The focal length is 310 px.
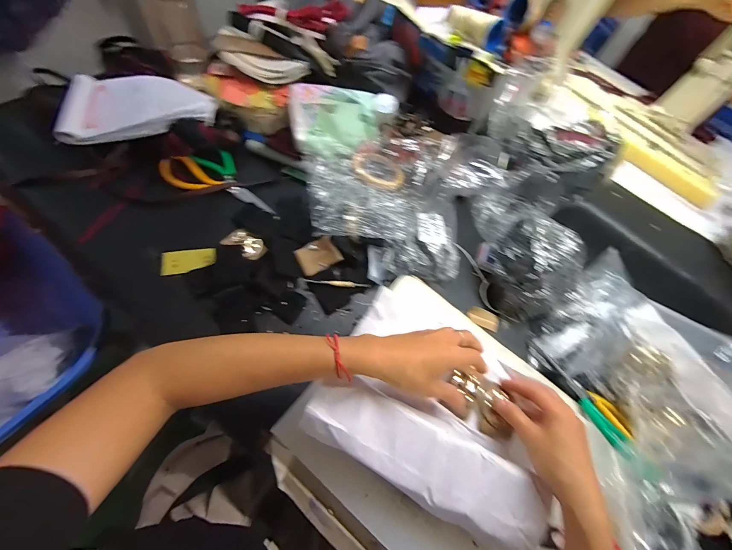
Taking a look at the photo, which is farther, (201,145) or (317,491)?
(201,145)

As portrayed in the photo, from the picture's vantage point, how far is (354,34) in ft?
1.760

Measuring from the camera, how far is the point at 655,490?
1.097ft

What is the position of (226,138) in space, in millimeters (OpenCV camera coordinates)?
(-234, -229, 520)

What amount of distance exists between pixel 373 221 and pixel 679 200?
1.967 ft

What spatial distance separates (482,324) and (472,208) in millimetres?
216

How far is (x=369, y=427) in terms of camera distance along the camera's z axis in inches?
11.84

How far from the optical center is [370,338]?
1.012 feet

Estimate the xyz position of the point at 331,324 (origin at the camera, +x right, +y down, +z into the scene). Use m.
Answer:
(-0.049, 0.071, 0.443)

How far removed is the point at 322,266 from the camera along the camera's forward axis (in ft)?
1.532

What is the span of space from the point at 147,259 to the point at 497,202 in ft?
1.854

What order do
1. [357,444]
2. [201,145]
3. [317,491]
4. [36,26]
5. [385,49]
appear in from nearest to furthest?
[357,444], [317,491], [201,145], [385,49], [36,26]

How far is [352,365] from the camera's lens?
284 millimetres

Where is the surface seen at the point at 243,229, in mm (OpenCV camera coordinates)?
(-188, -69, 476)

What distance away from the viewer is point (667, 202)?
0.602 metres

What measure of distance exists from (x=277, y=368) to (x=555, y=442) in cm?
27.1

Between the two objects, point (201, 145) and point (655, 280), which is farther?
point (655, 280)

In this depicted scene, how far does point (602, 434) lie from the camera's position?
38.7 centimetres

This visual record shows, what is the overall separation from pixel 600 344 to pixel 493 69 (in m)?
0.446

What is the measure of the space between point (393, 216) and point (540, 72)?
33.3cm

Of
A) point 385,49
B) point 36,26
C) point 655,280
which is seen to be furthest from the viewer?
point 36,26

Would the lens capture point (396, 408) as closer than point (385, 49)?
Yes

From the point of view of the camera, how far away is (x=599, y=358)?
462mm
